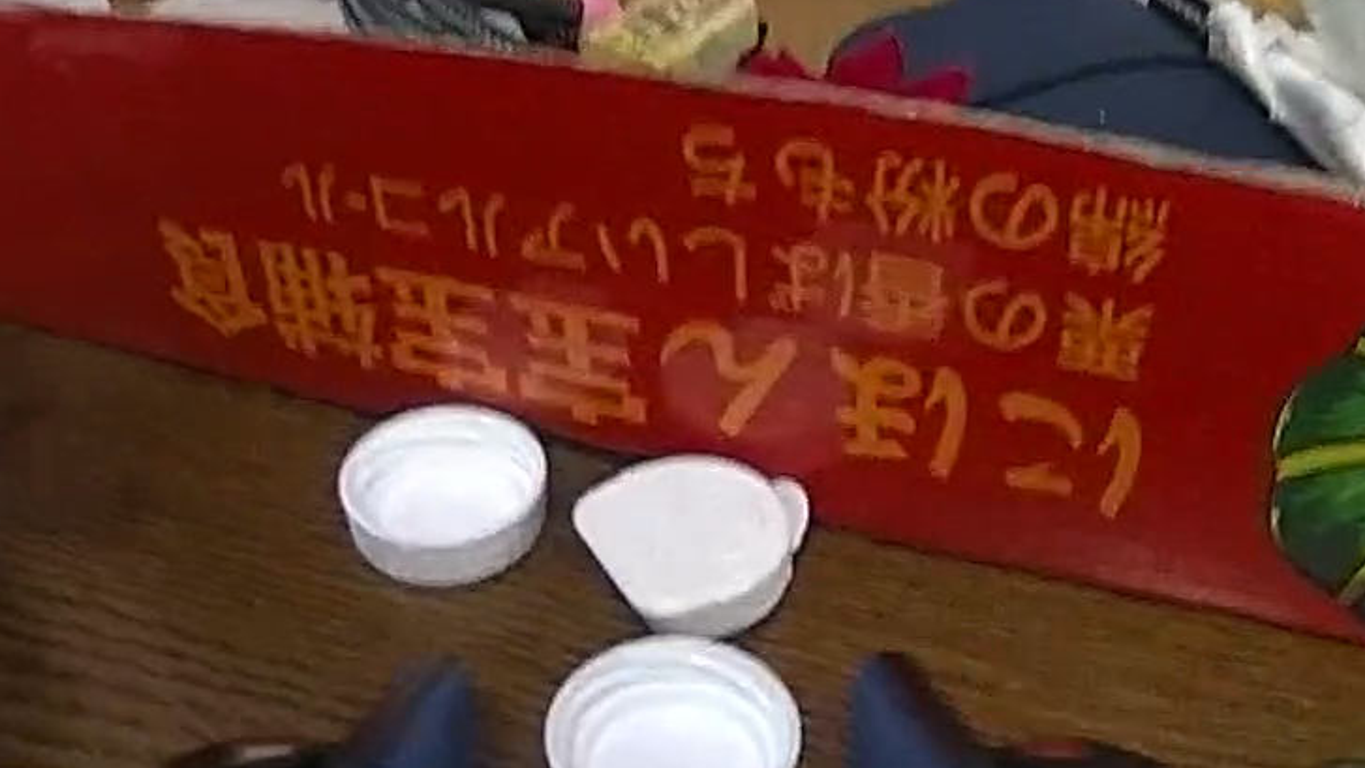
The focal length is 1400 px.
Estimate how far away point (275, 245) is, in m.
0.209
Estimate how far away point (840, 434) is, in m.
0.190
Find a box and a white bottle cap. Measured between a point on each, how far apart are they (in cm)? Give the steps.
Box: at (1272, 393), depth ≈ 16.0 cm
White bottle cap: at (676, 740), depth ≈ 16.2 cm
Gap across the image ≈ 8.4 cm
Depth gap = 16.2 - 16.0 = 0.2 cm
Total distance = √(gap across the image² + depth gap²) = √(8.4² + 0.2²) = 8.4 cm
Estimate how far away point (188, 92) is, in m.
0.196
